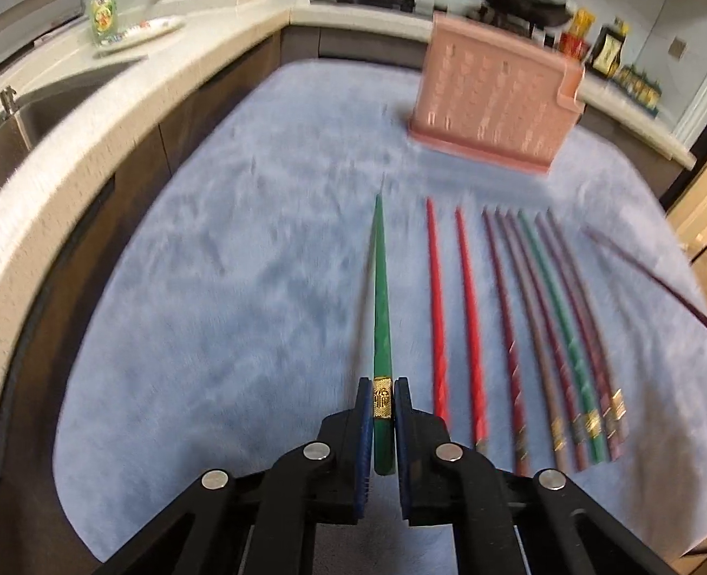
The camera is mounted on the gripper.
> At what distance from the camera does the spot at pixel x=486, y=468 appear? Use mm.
About 62 mm.
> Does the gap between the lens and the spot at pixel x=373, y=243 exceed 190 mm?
Yes.
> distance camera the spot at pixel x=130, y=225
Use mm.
About 309 mm.
